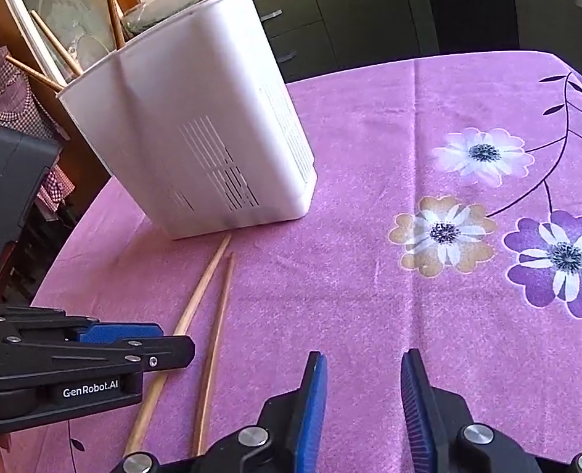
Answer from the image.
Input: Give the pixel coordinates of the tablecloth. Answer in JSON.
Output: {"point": [485, 329]}
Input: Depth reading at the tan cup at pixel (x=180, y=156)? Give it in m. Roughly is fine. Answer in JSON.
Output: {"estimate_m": null}
